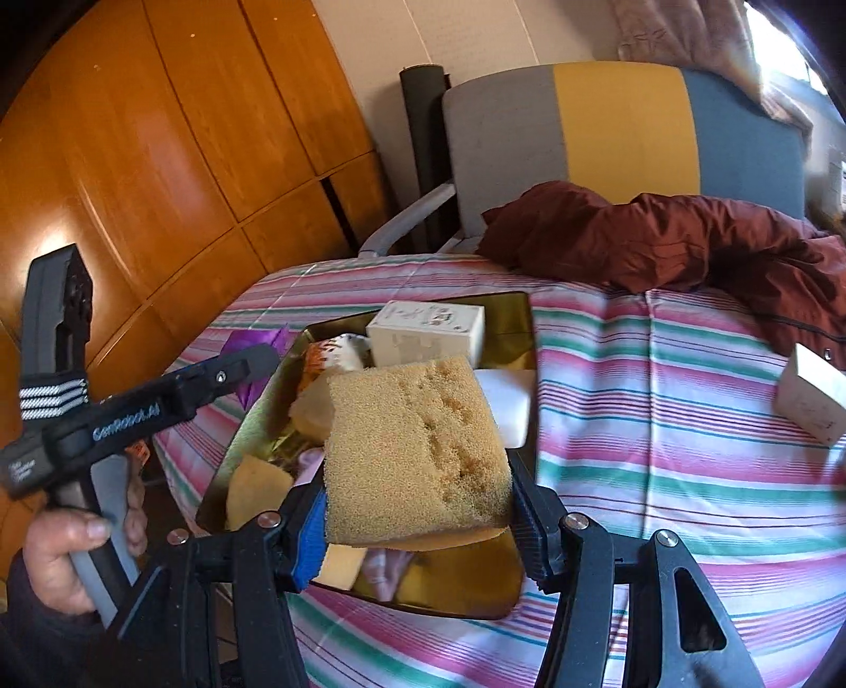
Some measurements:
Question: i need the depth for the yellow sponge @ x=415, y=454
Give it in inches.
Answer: 4.1 in, roughly.

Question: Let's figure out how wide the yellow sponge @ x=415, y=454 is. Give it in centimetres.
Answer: 5.9 cm or so.

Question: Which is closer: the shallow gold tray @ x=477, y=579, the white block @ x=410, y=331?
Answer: Going with the shallow gold tray.

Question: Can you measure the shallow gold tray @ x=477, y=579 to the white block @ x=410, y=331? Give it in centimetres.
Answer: Roughly 20.4 cm.

